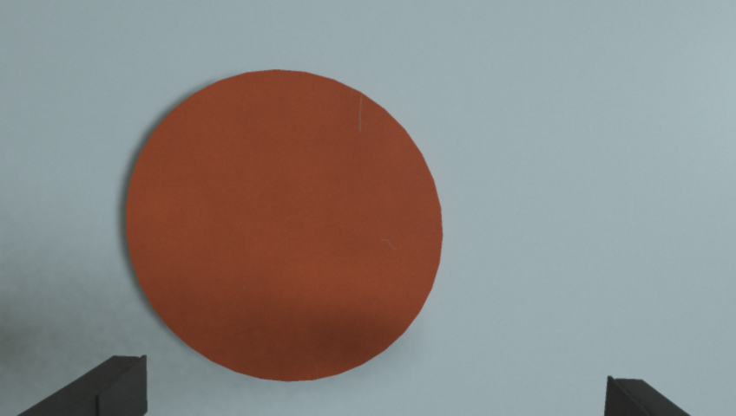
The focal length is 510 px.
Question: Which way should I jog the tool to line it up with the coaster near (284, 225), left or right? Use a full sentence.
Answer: From the hand's current position, the coaster is to the left.

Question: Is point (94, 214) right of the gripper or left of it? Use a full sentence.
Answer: To bring the tool in line with point (94, 214), nudge it left.

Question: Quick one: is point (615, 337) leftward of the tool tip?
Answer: No

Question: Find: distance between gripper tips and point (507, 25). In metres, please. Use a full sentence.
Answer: The distance from the fingertips to point (507, 25) is 0.110 meters.

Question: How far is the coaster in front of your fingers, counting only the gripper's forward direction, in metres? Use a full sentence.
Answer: The gripper's remaining advance to be level with the coaster is 0.045 meters.

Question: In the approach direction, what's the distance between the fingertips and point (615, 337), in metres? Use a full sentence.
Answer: Moving straight along its axis, the tool tip reaches the level of point (615, 337) after 0.049 meters.

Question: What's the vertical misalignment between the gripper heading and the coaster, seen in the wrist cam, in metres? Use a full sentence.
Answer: According to the wrist camera, the coaster sits relative to the claw's center line at 0.033 meters up.

